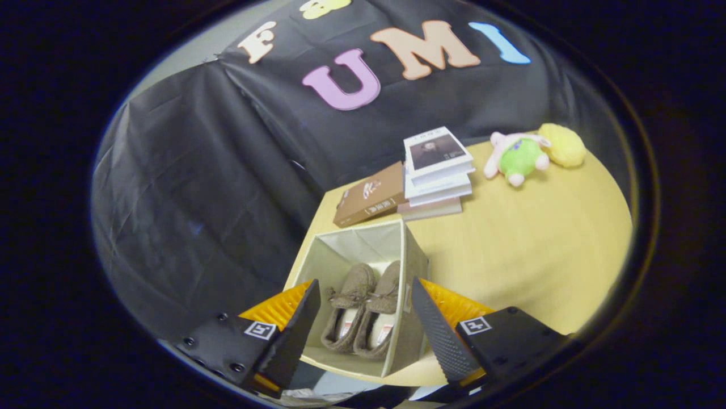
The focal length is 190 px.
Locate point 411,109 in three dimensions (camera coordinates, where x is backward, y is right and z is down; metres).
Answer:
(-0.642, 0.181, -0.482)

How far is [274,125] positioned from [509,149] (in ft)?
3.242

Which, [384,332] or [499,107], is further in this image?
[499,107]

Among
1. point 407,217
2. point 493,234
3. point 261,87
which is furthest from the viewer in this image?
point 261,87

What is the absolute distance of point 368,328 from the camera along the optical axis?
0.288m

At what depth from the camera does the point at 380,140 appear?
2.593ft

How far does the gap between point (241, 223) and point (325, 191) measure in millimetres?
533

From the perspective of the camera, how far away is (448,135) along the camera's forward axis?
503 mm

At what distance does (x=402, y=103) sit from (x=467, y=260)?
69.3 centimetres

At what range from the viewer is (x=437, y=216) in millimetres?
444

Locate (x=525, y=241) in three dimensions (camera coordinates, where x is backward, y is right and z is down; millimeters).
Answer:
(-279, 329, 70)

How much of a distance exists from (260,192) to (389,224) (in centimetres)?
70.2

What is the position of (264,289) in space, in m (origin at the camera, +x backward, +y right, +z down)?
(-0.619, -0.426, 0.367)

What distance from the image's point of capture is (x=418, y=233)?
441 millimetres

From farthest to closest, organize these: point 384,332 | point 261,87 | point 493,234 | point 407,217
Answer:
1. point 261,87
2. point 407,217
3. point 493,234
4. point 384,332

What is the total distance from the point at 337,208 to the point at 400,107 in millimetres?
540

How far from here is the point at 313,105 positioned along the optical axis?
696 mm

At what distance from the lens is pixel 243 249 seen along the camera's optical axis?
0.610 metres

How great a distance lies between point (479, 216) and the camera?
1.252 ft

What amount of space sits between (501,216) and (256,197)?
2.901 ft

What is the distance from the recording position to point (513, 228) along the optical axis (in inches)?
12.34

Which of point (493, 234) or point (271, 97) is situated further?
point (271, 97)
